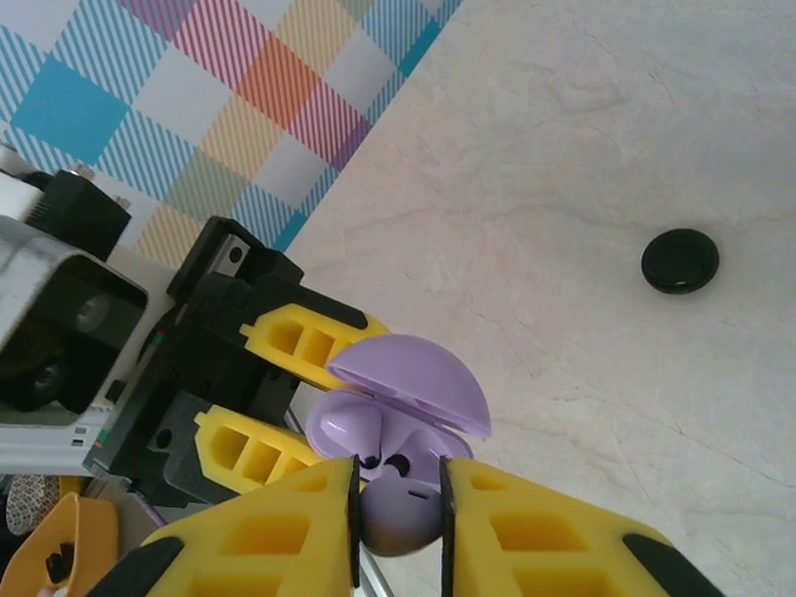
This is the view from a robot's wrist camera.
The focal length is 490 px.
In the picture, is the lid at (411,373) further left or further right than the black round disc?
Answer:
Left.
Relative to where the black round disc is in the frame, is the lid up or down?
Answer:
Down.
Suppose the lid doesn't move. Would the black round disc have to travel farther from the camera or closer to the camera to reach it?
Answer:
Closer.
